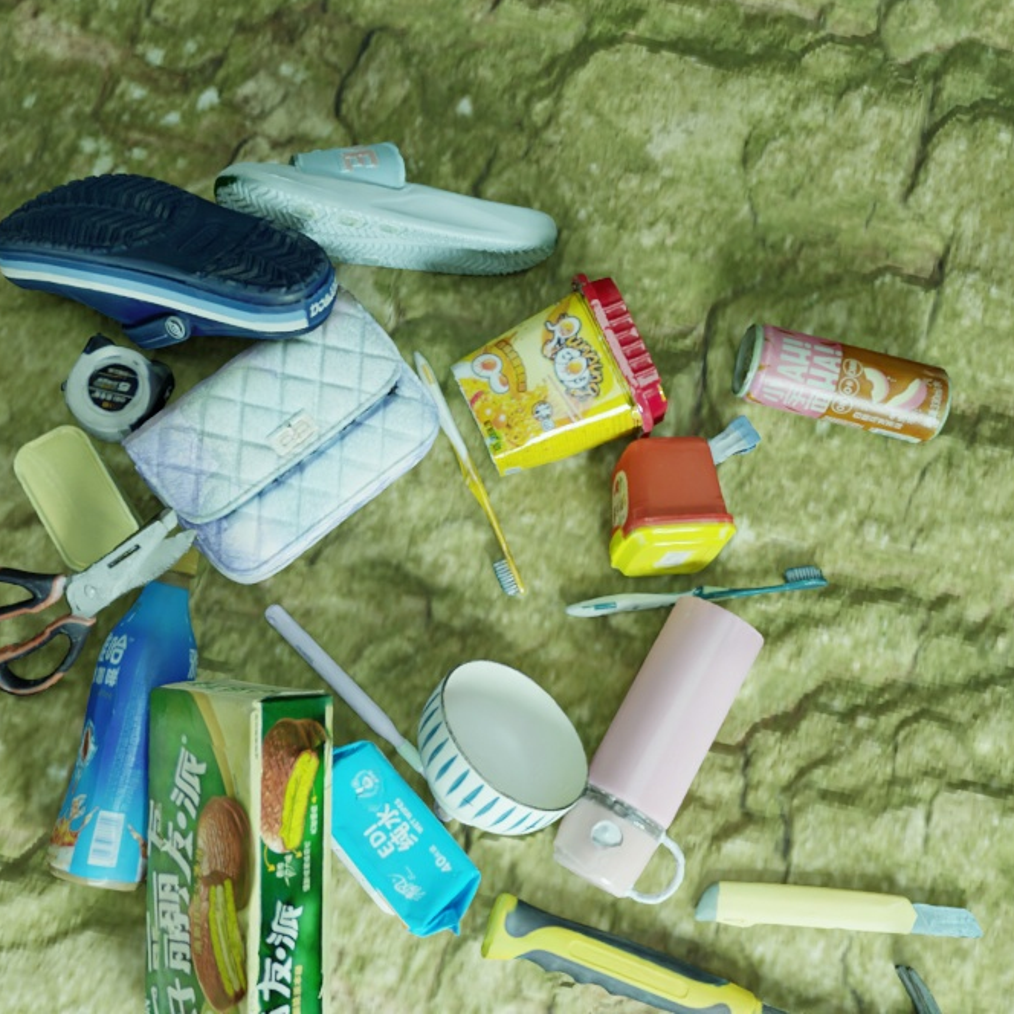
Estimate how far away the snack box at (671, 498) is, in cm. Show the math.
Edge pixels: (671, 436), (671, 574)
Real size across the line of sight: about 9.5 cm
Size in the image = 574 - 436 = 138 px
Focal length: about 1400 px
Distance = focal length * real size / size in the image = 1400 * 9.5 / 138 = 96.4 cm
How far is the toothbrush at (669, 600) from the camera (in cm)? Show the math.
Edge pixels: (566, 609), (824, 575)
Real size across the line of sight: about 18.4 cm
Size in the image = sqrt((824 - 566)^2 + (609 - 575)^2) = 260 px
Distance = focal length * real size / size in the image = 1400 * 18.4 / 260 = 99.1 cm
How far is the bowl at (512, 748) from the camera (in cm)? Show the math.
Edge pixels: (499, 663), (499, 835)
Real size across the line of sight: about 11.3 cm
Size in the image = 835 - 663 = 172 px
Distance = focal length * real size / size in the image = 1400 * 11.3 / 172 = 92.0 cm
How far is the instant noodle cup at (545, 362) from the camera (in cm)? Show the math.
Edge pixels: (473, 416), (641, 337)
Real size across the line of sight: about 12.9 cm
Size in the image = sqrt((641 - 473)^2 + (416 - 337)^2) = 186 px
Distance = focal length * real size / size in the image = 1400 * 12.9 / 186 = 97.1 cm
